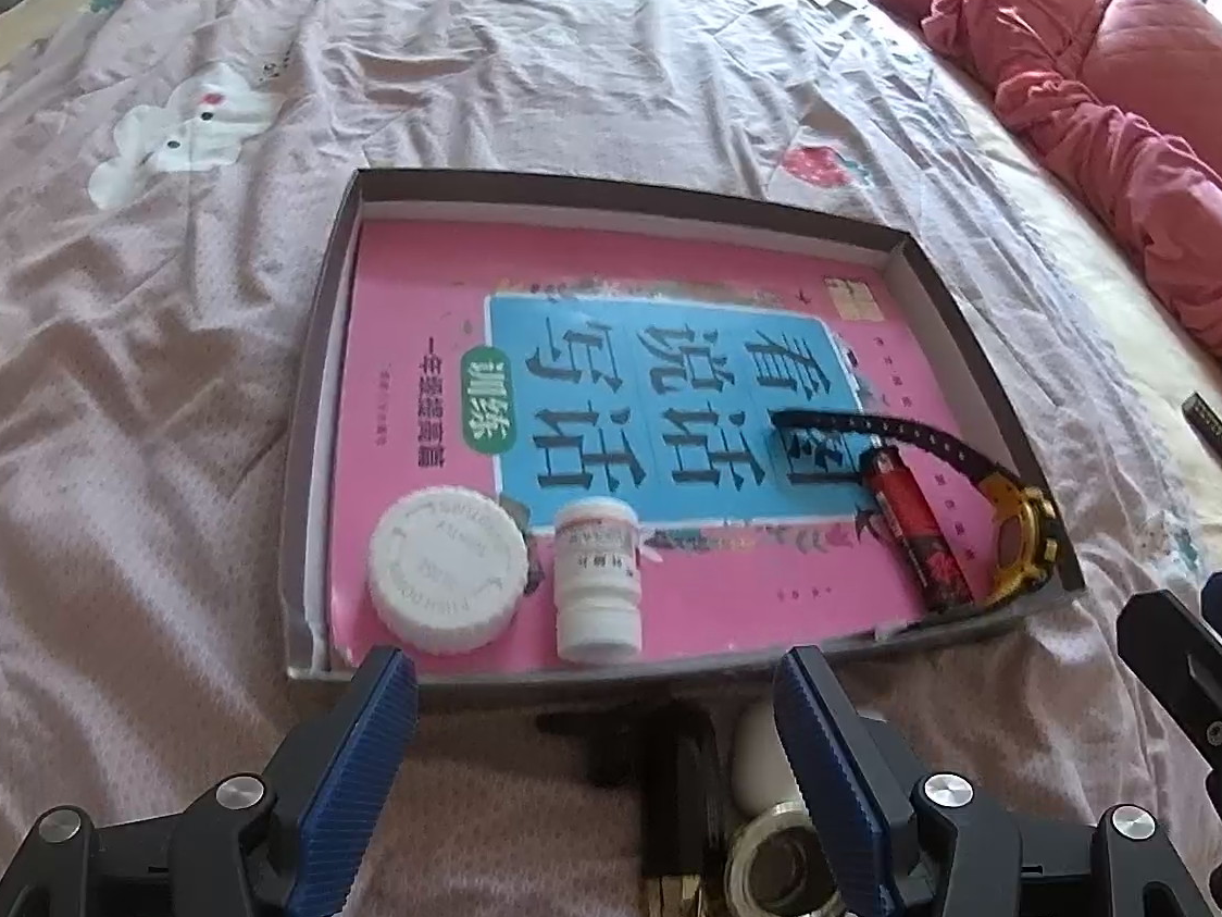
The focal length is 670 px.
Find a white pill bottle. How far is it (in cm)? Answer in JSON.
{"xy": [597, 580], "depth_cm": 19.8}
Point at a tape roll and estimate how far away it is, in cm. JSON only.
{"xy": [781, 872], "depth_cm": 17.9}
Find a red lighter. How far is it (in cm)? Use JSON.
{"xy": [915, 531], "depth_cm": 25.5}
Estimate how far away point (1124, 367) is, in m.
0.430
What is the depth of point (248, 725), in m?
0.164
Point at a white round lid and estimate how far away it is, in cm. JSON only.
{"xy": [447, 570], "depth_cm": 19.6}
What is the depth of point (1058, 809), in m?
0.210
